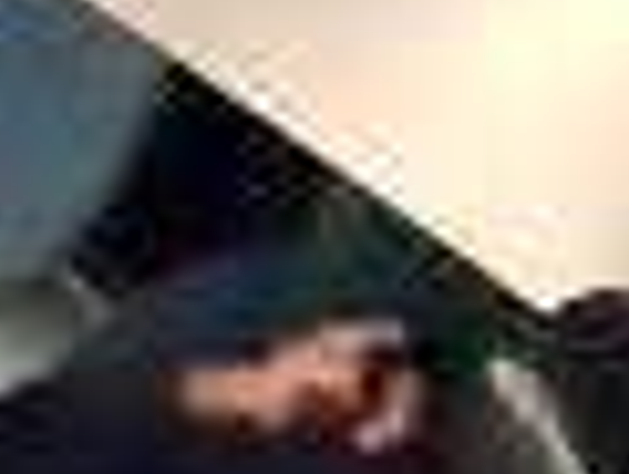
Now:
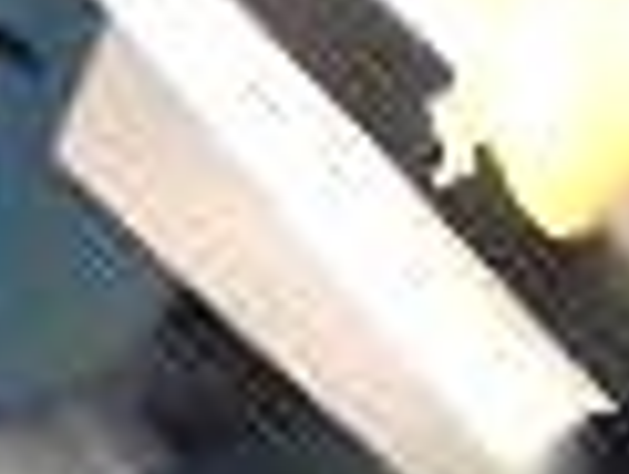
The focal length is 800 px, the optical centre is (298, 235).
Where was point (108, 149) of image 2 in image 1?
out of view
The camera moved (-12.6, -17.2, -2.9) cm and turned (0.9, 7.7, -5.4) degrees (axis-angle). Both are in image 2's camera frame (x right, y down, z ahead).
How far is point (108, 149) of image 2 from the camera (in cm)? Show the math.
In image 1: out of view, so can't triangulate
Depth by eye ~ 36.8 cm
